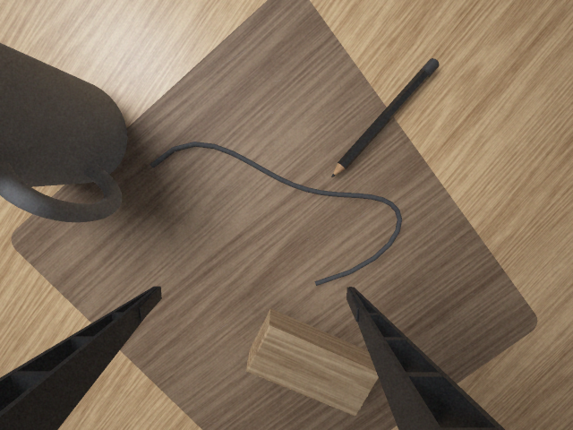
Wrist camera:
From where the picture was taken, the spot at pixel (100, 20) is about 0.194 metres away.
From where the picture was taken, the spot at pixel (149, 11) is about 0.194 metres away.
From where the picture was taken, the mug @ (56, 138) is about 0.143 metres away.
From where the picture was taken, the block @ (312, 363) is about 0.209 metres away.
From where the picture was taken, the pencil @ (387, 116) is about 0.201 metres away.
